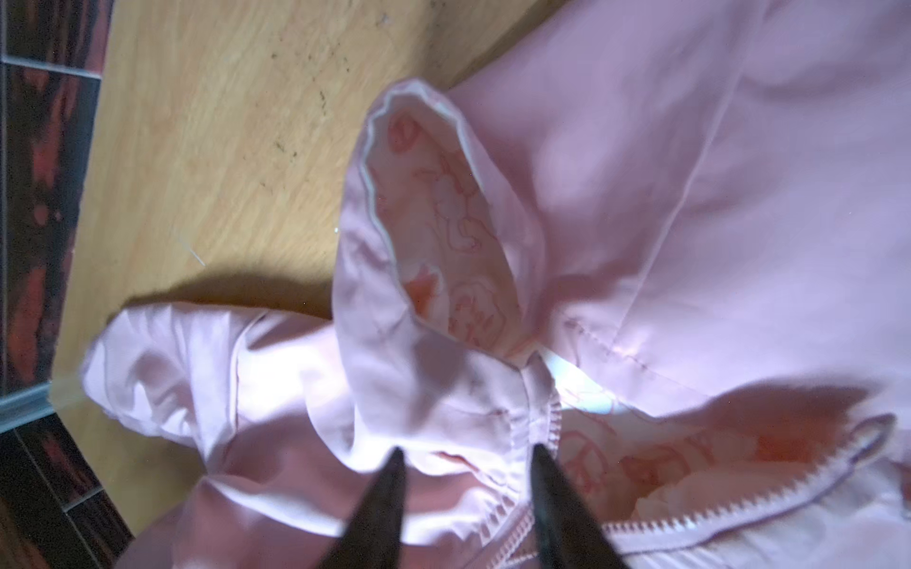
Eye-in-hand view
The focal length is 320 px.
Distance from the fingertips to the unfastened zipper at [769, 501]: 9 centimetres.
